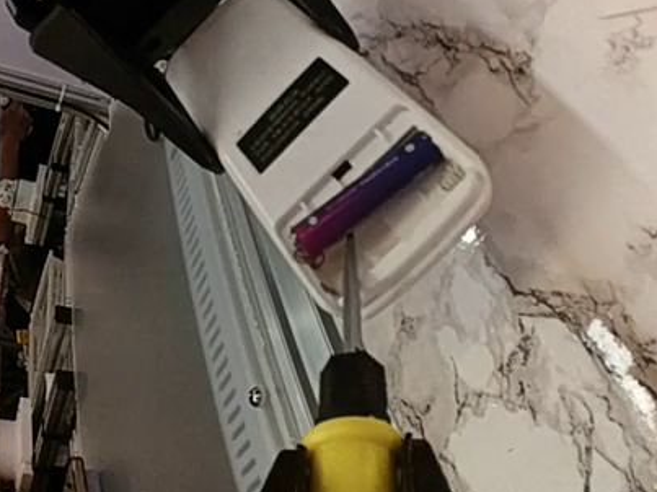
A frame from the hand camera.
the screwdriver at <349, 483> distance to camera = 0.08 meters.
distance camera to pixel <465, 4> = 0.20 meters.
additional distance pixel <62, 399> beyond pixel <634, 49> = 0.53 meters.
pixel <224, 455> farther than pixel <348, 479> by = 0.22 meters.
